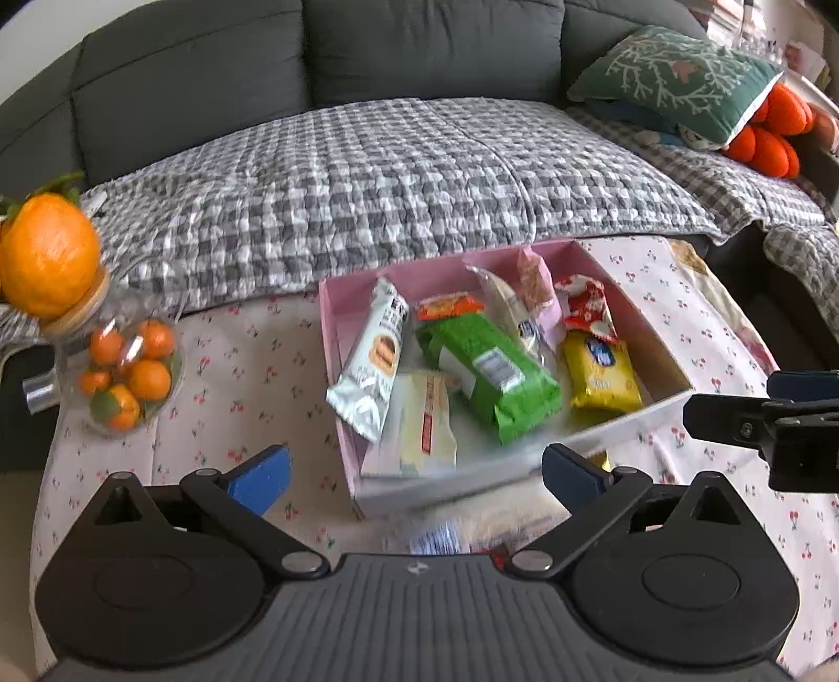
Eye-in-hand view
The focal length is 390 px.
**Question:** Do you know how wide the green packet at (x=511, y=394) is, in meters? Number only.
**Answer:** 0.049

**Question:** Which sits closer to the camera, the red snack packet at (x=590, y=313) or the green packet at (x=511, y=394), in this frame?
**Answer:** green packet

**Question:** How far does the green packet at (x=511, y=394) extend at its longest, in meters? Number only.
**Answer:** 0.102

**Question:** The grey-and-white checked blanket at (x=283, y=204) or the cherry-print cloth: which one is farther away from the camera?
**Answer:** grey-and-white checked blanket

